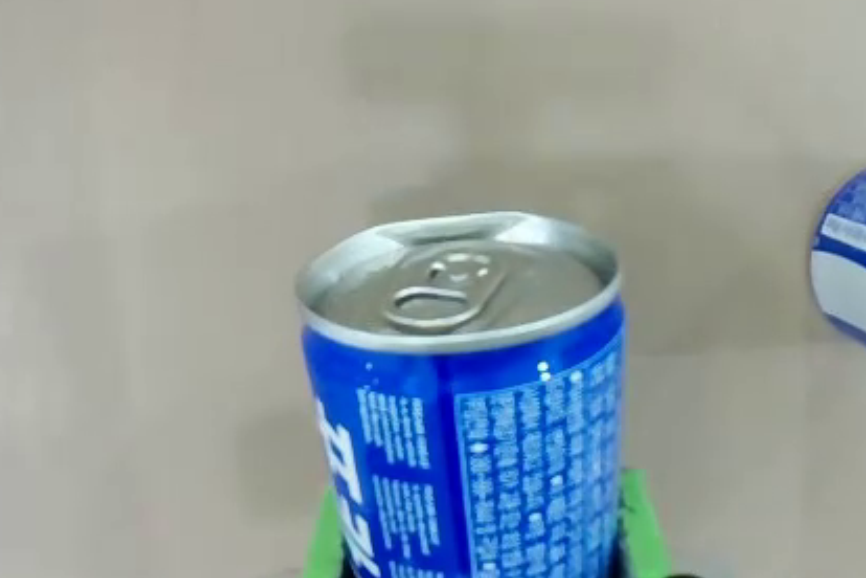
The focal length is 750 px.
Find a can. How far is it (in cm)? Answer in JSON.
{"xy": [465, 338], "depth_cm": 10.5}
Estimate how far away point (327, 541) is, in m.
0.143
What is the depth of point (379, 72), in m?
0.178
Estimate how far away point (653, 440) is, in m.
0.208
